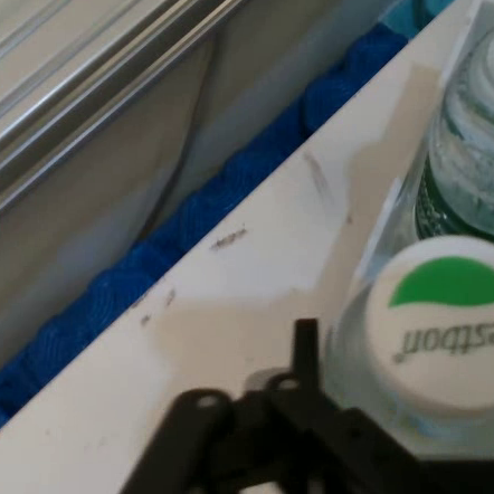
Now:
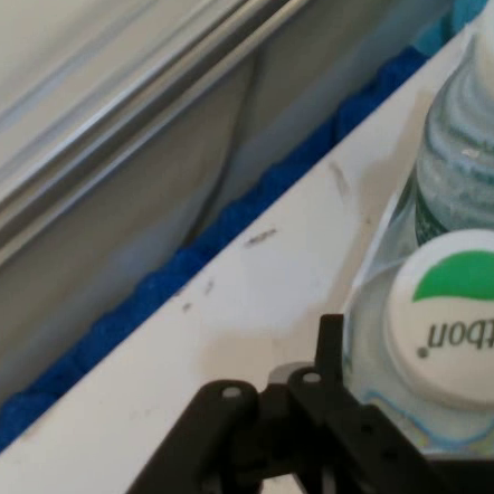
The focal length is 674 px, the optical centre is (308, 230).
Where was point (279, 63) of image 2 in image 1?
[247, 38]
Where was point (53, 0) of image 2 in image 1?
out of view
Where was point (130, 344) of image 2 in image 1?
[94, 356]
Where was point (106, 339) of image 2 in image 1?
[57, 343]
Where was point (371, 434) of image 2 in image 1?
on the gripper
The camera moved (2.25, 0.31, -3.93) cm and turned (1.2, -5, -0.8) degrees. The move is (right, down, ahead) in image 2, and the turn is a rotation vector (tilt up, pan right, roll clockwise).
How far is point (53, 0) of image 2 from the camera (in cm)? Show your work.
Match in image 1: out of view, so can't triangulate
Depth ≈ 38.5 cm
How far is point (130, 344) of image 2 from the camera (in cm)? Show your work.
Match in image 1: (94, 356)
Lens distortion: small
With the camera's turn undone = (94, 356) rotated by (-1.2, 5, 0.8) degrees = (155, 365)
Shift in x = 155 - 130 = 25 px
Pixels from centre = 155 - 308 = -153 px
Depth = (focal length * move right - pixels from centre * move ahead) / shift = (674 * 2.25 - (-153) * (-3.93)) / 25 = (1516.5 - 601.29) / 25 = 915.21 / 25 = 36.6 cm
